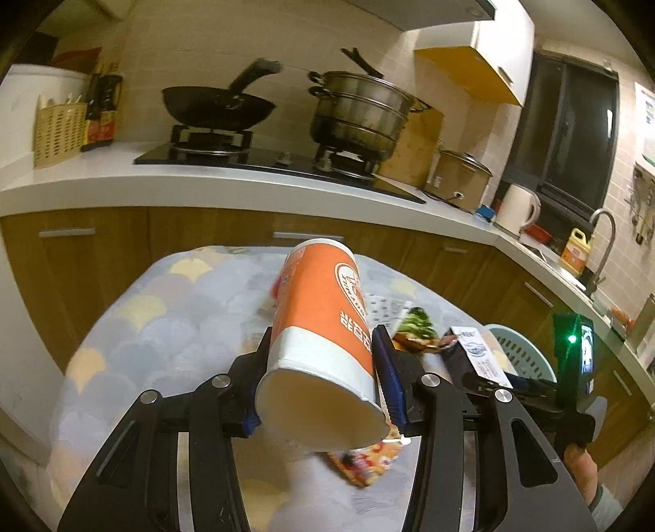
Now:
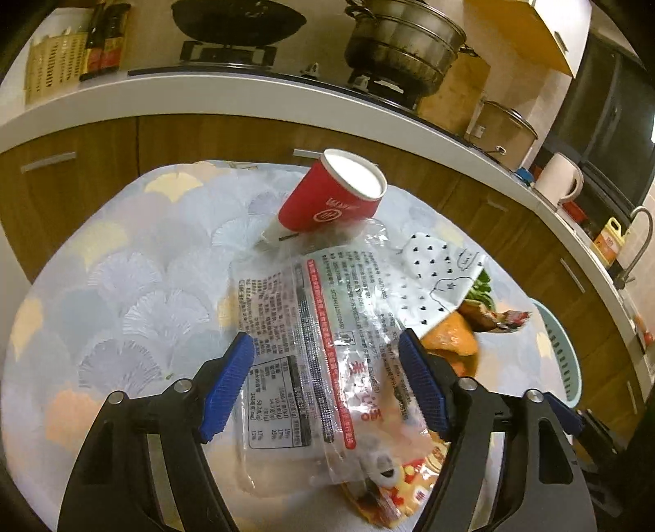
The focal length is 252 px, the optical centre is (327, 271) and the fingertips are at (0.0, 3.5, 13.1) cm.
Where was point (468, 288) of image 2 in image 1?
[398, 325]
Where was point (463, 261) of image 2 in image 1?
[395, 308]
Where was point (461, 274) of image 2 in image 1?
[393, 316]
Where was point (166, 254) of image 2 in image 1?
[196, 318]
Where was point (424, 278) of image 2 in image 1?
[369, 322]
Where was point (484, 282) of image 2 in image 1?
[421, 320]
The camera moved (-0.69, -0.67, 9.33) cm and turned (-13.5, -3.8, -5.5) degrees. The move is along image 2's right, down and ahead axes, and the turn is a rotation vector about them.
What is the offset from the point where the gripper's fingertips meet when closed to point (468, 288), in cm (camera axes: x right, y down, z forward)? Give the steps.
In image 1: (398, 325)
Lens distortion: too large to triangulate
Estimated depth ≈ 13.9 cm
Right of the camera ≈ 8.7 cm
Down from the camera ≈ 1.1 cm
Offset = (right, down, depth) - fingertips = (8.7, 1.1, 13.9) - (0.0, 3.5, 13.1) = (8.7, -2.4, 0.8) cm
Would closing now pinch that exact spot? no
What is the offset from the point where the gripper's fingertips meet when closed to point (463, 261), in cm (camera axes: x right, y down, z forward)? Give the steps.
In image 1: (395, 308)
Lens distortion: too large to triangulate
Estimated depth ≈ 15.0 cm
Right of the camera ≈ 9.0 cm
Down from the camera ≈ -0.6 cm
Offset = (right, down, depth) - fingertips = (9.0, -0.6, 15.0) - (0.0, 3.5, 13.1) = (9.0, -4.1, 1.9) cm
Would closing now pinch that exact spot? no
